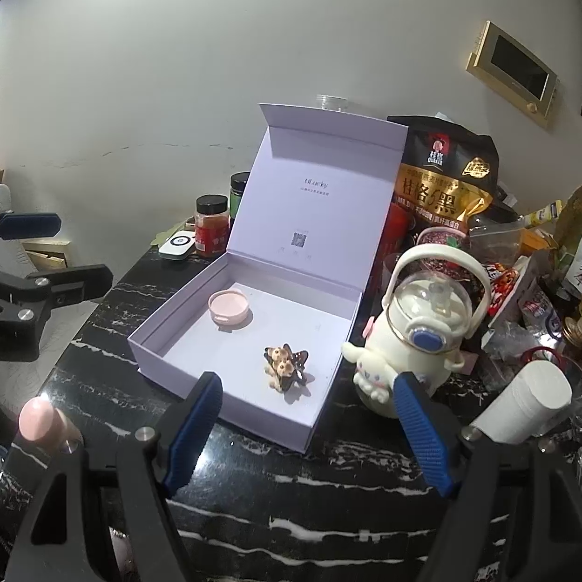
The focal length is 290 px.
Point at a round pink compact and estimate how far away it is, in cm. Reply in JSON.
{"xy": [228, 305], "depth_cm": 39.8}
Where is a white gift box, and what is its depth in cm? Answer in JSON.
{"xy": [318, 194], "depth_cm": 40.2}
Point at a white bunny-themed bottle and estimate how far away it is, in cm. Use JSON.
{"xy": [424, 320], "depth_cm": 21.5}
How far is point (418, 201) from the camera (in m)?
0.402
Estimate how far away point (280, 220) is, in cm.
41.7
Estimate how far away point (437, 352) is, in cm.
22.7
